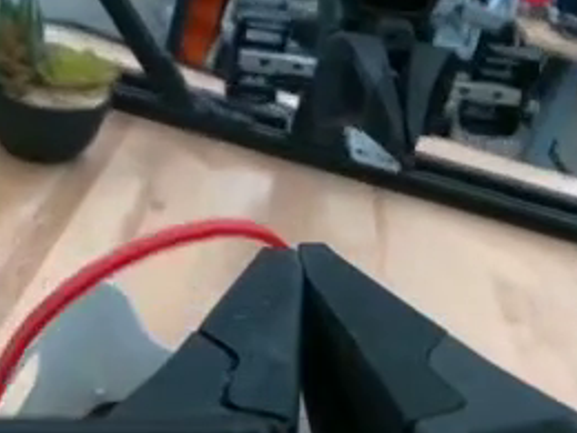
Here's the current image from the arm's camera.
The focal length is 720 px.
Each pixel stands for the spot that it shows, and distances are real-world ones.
* **point [376, 394] to point [260, 383] dist:** 1.0 centimetres.
* **depth of point [518, 12]:** 232.0 centimetres.
* **point [147, 45] depth from viewpoint:** 65.7 centimetres.
* **estimated 3D distance, point [205, 294] to point [440, 269]:** 21.5 centimetres.
* **sensor-to-point [260, 383] distance:** 6.6 centimetres.
